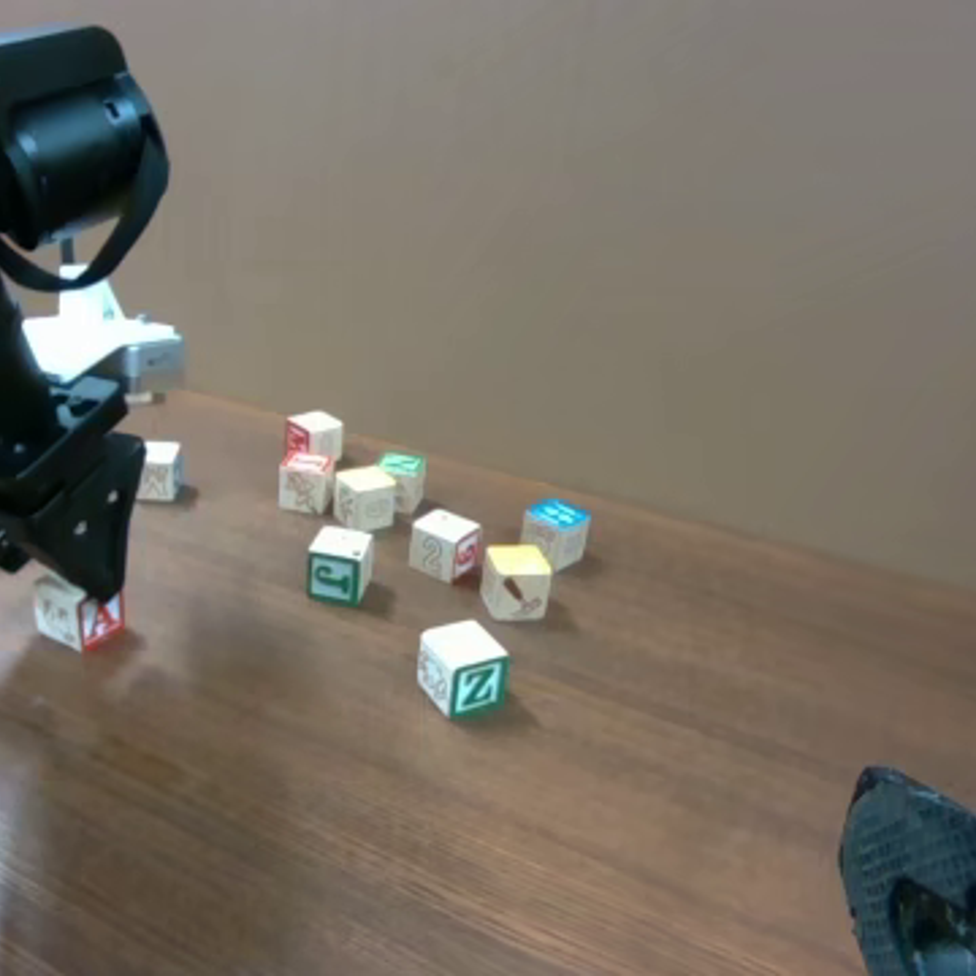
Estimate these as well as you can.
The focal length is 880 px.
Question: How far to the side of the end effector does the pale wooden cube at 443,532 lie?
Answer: Right 1.0 cm

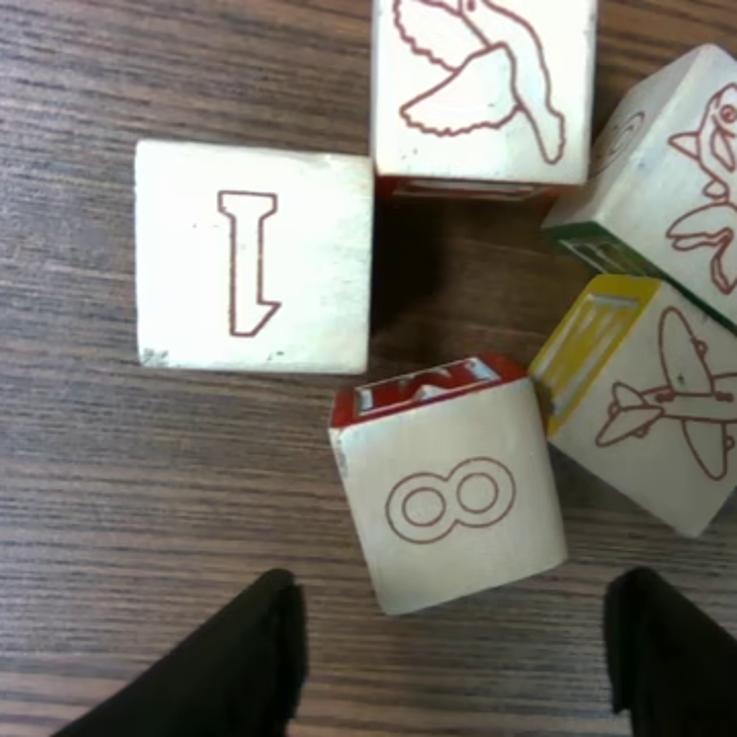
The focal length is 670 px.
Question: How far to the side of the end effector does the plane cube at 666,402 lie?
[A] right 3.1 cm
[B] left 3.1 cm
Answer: [A]

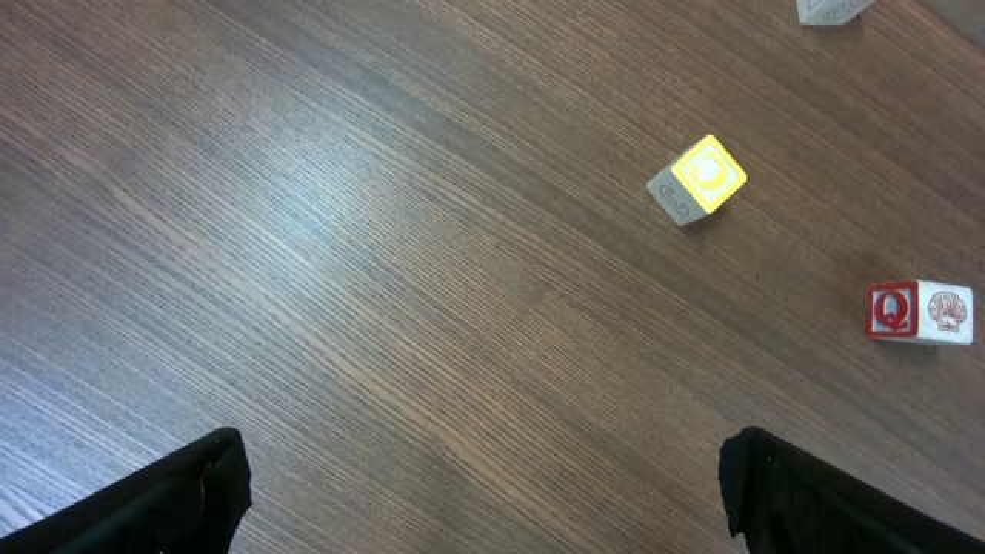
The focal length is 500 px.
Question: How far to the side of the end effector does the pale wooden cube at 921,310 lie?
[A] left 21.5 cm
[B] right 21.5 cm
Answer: [B]

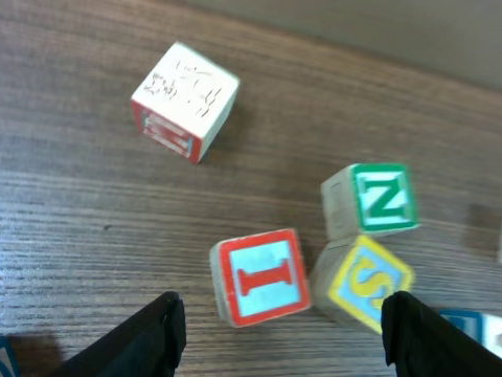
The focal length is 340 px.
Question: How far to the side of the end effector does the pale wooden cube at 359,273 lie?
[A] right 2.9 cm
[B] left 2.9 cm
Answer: [A]

